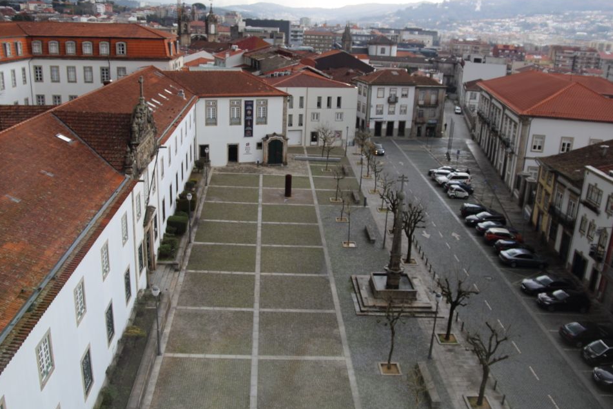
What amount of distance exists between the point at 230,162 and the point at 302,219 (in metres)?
19.6

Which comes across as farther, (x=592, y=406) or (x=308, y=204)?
(x=308, y=204)

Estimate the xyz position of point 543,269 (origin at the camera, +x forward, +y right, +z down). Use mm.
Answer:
(39686, 16379, 4469)

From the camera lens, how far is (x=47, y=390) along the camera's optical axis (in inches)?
651

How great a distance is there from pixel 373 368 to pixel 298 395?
13.8 ft

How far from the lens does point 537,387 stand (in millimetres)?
26458

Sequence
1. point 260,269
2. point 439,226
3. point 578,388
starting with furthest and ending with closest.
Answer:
point 439,226 > point 260,269 > point 578,388

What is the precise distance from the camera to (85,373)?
20784mm

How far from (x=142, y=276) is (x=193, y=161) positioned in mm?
29109

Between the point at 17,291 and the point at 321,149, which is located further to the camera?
the point at 321,149

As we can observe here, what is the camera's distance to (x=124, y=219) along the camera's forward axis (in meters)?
27.0

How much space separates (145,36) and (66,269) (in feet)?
192

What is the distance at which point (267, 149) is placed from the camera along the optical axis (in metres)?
64.1

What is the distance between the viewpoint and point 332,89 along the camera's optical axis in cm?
7446

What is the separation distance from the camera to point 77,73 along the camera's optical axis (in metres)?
68.4

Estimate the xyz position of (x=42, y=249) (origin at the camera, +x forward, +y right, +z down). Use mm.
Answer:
(17652, -8186, 1389)

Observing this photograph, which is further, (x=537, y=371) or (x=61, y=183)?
(x=537, y=371)

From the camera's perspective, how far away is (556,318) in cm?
3310

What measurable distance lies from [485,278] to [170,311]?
20.3 metres

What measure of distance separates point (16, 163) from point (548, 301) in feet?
94.9

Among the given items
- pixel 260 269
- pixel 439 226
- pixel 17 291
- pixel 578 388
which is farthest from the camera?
pixel 439 226

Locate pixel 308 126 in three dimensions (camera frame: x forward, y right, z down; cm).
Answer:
(7512, 24, -1025)

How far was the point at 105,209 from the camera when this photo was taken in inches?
907
